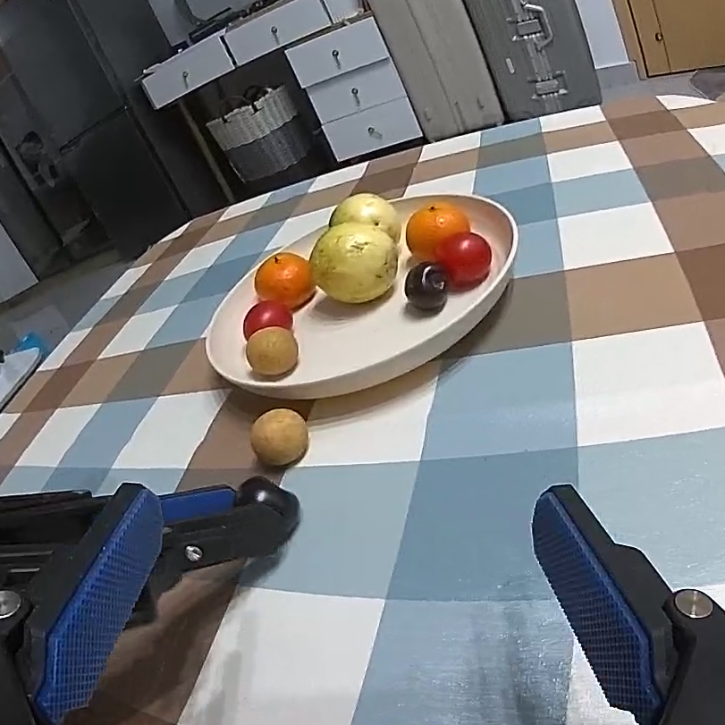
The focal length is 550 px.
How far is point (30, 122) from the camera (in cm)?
226.4
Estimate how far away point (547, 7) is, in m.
1.49
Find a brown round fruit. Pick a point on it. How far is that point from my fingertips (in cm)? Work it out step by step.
Where the fingertips would meet: pixel (352, 501), depth ≈ 12.9 cm
Brown round fruit: pixel (279, 434), depth ≈ 23.1 cm
Ahead = object depth - fingertip depth = 23.1 - 12.9 = 10.2 cm
Right of the fingertips ≈ -3.0 cm
Down from the fingertips ≈ 0.0 cm
Straight-line distance = √(ahead² + right² + down²) = √(10.2² + (-3.0)² + 0.0²) = 10.6 cm
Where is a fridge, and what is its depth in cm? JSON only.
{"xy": [80, 31], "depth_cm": 184.2}
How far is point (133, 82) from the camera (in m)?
2.08
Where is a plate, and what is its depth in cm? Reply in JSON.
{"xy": [349, 346], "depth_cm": 29.1}
